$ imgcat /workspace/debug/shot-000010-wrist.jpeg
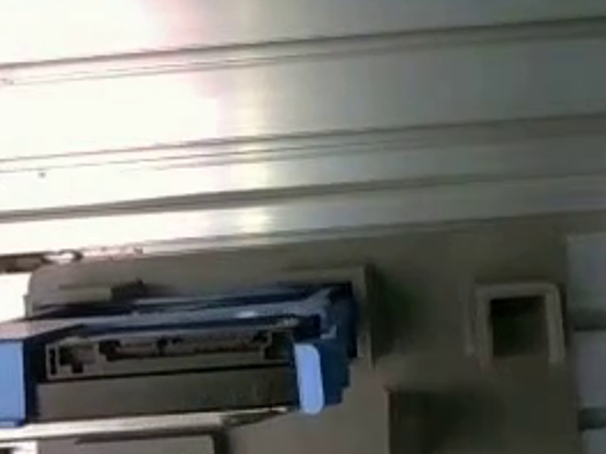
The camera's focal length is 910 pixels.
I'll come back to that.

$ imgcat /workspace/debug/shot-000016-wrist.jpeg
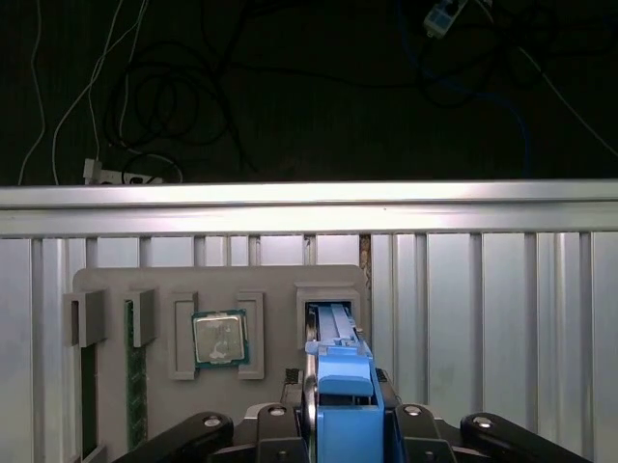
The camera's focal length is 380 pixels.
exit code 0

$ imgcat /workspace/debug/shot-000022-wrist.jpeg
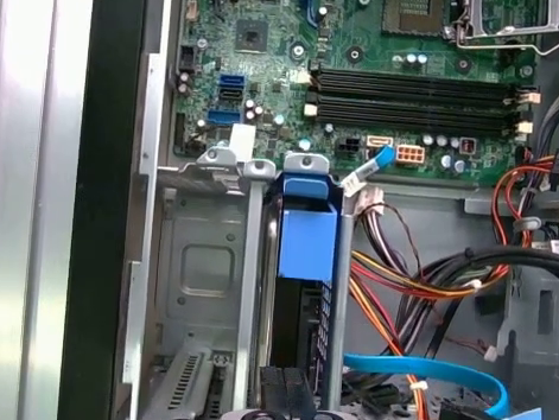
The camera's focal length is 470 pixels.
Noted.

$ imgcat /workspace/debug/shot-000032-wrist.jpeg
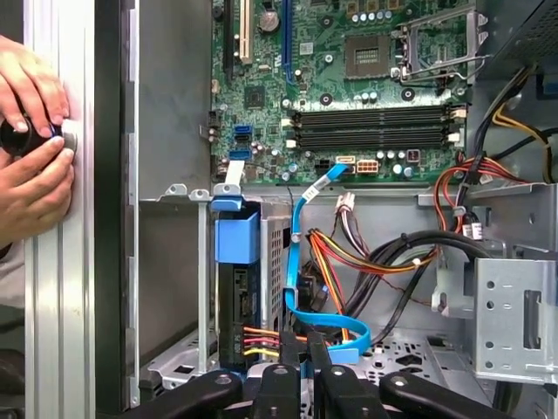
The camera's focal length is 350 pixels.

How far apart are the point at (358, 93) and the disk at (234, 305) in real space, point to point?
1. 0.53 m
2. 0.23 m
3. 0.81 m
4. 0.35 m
2

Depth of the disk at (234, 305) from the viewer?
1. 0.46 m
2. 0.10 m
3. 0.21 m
3

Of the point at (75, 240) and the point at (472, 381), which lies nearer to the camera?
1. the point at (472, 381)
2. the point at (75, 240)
1

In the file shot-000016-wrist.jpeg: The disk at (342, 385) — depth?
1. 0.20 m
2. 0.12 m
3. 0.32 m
2

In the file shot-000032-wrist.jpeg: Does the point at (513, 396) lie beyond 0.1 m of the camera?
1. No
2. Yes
2

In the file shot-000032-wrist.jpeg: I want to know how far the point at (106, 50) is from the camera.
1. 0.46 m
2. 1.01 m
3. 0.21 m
3

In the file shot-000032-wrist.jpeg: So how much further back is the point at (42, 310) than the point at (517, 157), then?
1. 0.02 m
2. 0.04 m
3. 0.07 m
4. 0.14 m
4

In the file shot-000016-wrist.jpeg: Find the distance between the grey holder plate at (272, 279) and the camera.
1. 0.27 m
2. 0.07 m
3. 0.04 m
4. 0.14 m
1

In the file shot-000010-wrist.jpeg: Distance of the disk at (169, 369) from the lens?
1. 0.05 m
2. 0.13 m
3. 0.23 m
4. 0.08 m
3

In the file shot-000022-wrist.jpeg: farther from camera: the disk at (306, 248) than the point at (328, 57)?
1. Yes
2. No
2

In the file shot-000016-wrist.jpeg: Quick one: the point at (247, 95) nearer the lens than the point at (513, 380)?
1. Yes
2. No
2

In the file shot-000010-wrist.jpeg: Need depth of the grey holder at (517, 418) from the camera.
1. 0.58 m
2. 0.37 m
2

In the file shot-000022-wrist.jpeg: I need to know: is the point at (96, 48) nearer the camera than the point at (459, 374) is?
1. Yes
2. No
1

